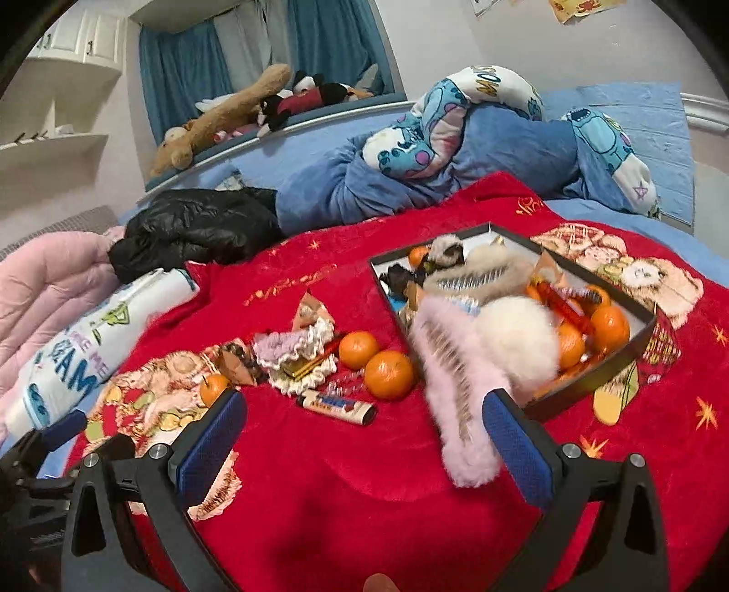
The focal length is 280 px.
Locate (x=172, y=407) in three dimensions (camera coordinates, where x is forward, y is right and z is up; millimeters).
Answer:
(268, -231, -119)

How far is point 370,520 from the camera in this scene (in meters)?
0.134

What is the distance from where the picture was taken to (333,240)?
25.19 inches

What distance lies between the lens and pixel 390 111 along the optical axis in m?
1.076

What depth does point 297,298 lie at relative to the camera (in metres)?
0.451

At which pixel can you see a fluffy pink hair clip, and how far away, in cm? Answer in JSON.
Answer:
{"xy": [455, 391], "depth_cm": 13.5}

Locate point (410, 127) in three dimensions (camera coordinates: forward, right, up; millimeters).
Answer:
(733, 146, 567)

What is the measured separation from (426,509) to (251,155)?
4.698ft

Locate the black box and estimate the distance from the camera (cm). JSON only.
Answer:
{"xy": [587, 382], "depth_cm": 14.5}

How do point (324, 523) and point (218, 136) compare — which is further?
point (218, 136)

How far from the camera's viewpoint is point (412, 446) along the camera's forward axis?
174 millimetres

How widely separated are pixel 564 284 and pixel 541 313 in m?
0.140

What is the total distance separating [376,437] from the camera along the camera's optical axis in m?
0.187

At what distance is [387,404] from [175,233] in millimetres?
818

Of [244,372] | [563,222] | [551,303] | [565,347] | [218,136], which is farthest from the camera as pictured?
[218,136]

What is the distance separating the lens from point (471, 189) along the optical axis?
0.623m

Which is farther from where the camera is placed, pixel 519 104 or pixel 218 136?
pixel 218 136

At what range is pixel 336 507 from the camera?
14.6 centimetres

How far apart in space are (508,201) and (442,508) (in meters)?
0.600
